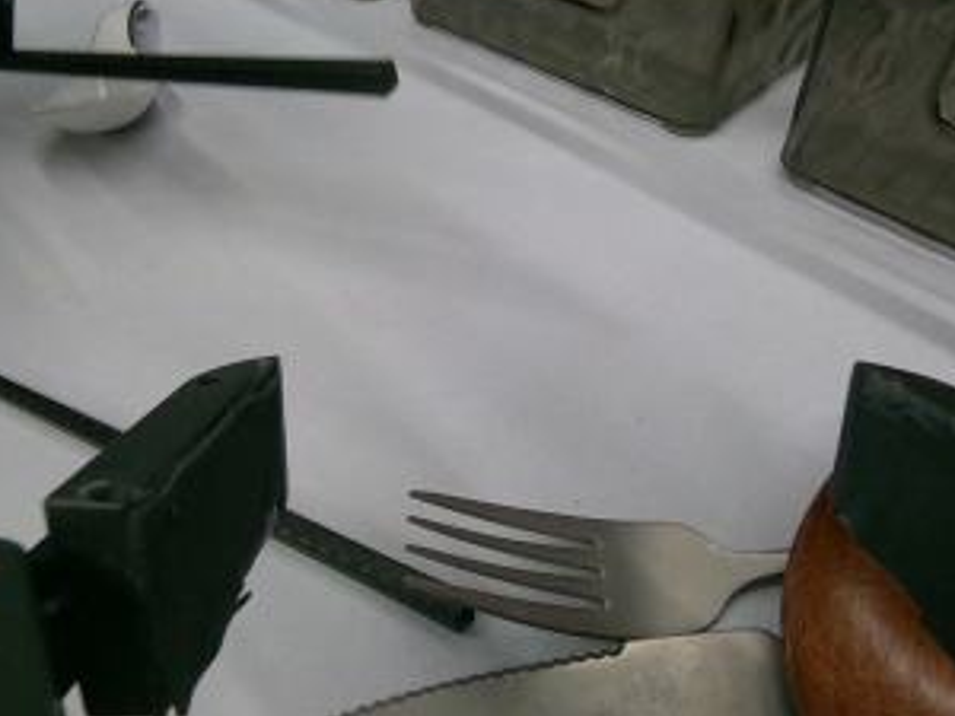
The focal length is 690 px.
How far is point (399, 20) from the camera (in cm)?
29.9
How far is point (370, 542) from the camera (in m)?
0.144
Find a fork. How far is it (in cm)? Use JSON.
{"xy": [657, 580], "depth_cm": 13.1}
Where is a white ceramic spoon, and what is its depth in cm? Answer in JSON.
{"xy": [93, 106], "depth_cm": 23.8}
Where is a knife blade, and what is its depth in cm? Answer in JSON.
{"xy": [708, 676], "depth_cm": 11.9}
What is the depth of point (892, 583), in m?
0.108
